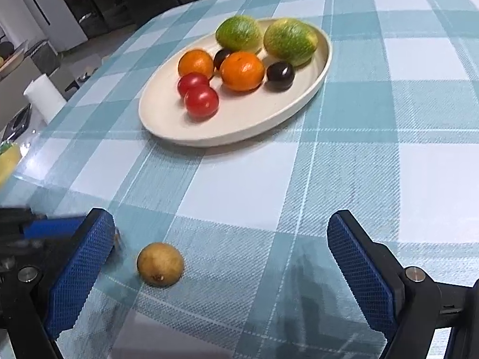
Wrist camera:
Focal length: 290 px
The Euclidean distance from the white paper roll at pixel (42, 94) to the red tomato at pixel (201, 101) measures 54 centimetres.
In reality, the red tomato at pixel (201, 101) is 3 centimetres wide.
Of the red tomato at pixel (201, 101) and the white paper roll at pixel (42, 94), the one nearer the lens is the red tomato.
